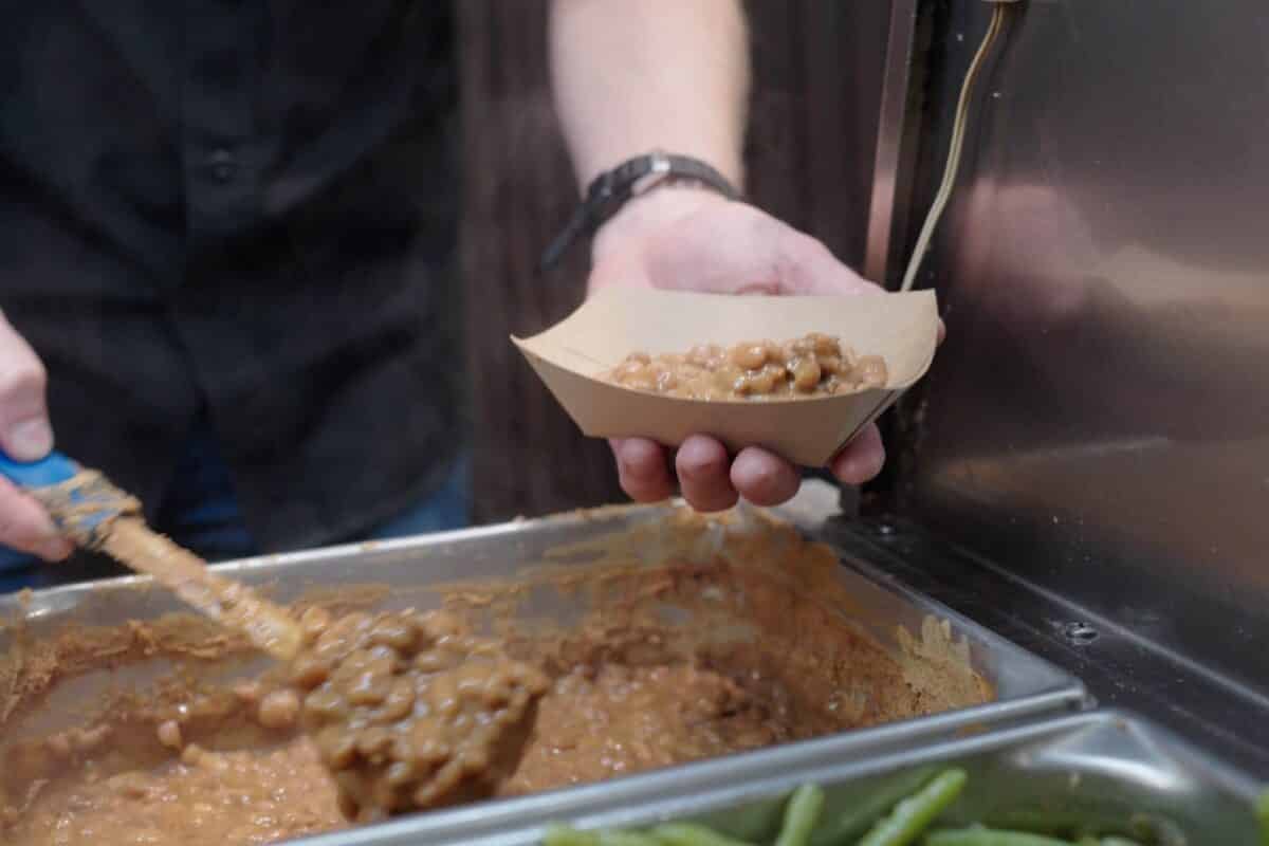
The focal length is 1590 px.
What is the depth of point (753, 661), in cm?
58.8
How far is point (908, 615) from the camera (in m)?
0.529
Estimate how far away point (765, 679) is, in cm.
58.4
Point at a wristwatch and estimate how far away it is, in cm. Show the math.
Pixel: (629, 188)
Edges: (538, 261), (703, 163)
Span in the image = sqrt((703 - 538)^2 + (261 - 163)^2) = 192 px
True span ≈ 7.5 cm
Depth = focal length * true span / span in the image = 1590 * 7.5 / 192 = 62.1 cm
